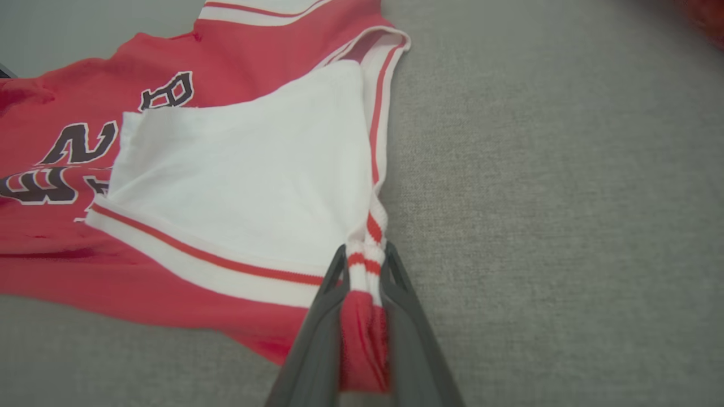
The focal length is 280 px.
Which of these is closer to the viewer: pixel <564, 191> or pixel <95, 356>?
Pixel <564, 191>.
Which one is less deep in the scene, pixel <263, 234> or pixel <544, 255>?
Pixel <544, 255>.
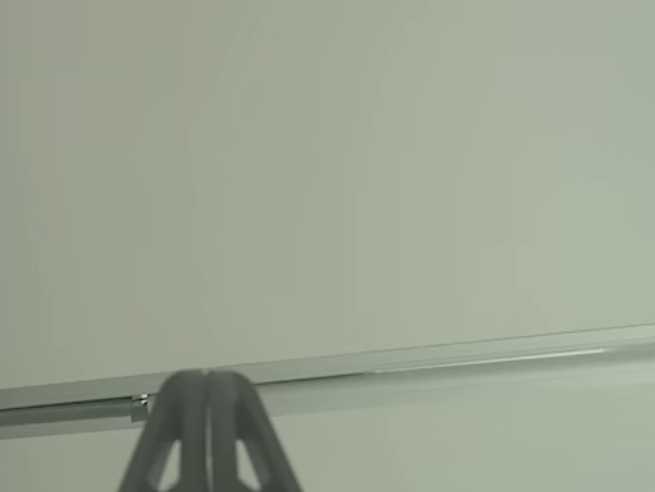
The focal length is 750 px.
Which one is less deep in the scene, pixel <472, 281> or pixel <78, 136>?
Pixel <78, 136>.
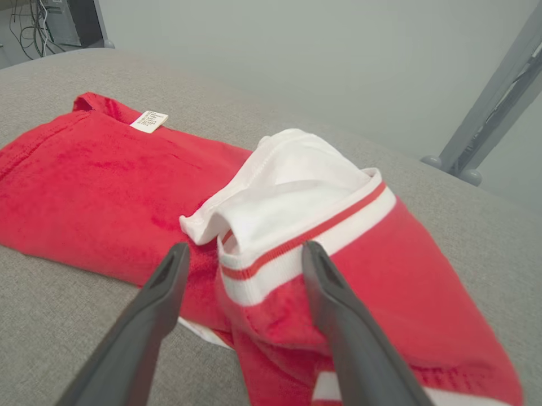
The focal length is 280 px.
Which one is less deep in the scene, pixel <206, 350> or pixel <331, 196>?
Pixel <331, 196>.
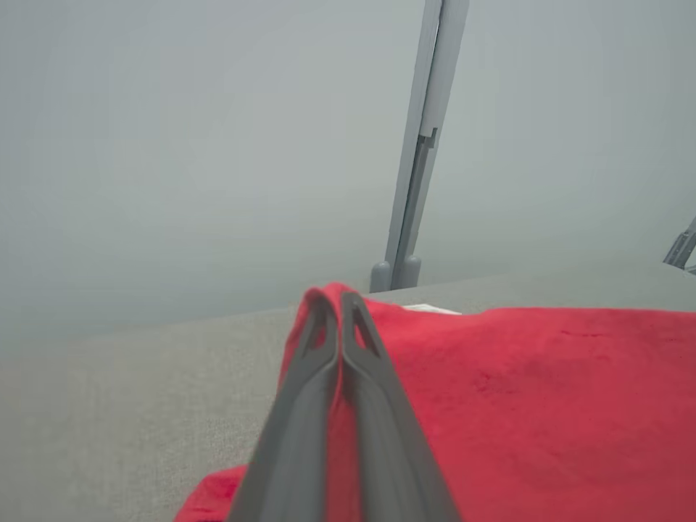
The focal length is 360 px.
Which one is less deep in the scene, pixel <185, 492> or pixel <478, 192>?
Pixel <185, 492>.
